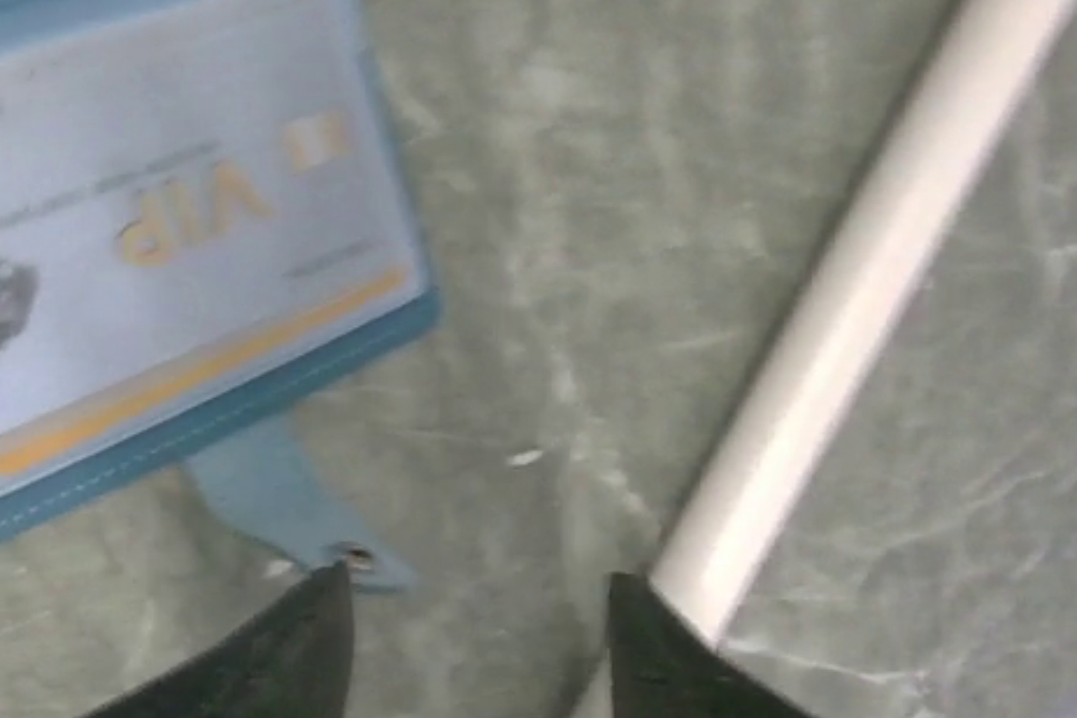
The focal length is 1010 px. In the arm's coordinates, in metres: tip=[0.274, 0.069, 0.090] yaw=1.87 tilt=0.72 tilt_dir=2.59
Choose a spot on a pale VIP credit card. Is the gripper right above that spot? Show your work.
Pale VIP credit card: at (115, 210)
Spot straight below the gripper: (277, 426)
Error right in the image ≈ -0.028 m
Error up in the image ≈ 0.048 m
Image right, in the arm's axes = (cos(yaw), sin(yaw)) = (cos(1.87), sin(1.87)) = (-0.295, 0.956)
Image up, in the arm's axes = (-sin(yaw), cos(yaw)) = (-0.956, -0.295)
Move = error right × image right + error up × image up = -0.028 × (-0.295, 0.956) + 0.048 × (-0.956, -0.295) = (-0.038, -0.041) m
New position = tip + move = (0.274, 0.069) + (-0.038, -0.041) = (0.236, 0.028) m
Length of the move = √((-0.038)² + (-0.041)²) = 0.056 m
Lined up (within 0.02 m)? 0.056 ≥ 0.02, so no
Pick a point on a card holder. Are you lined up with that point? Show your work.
Card holder: at (33, 112)
Spot straight below the gripper: (277, 426)
Error right in the image ≈ -0.038 m
Error up in the image ≈ 0.065 m
Image right, in the arm's axes = (cos(yaw), sin(yaw)) = (cos(1.87), sin(1.87)) = (-0.295, 0.956)
Image up, in the arm's axes = (-sin(yaw), cos(yaw)) = (-0.956, -0.295)
Move = error right × image right + error up × image up = -0.038 × (-0.295, 0.956) + 0.065 × (-0.956, -0.295) = (-0.051, -0.056) m
New position = tip + move = (0.274, 0.069) + (-0.051, -0.056) = (0.223, 0.013) m
Length of the move = √((-0.051)² + (-0.056)²) = 0.076 m
Lined up (within 0.02 m)? 0.076 ≥ 0.02, so no
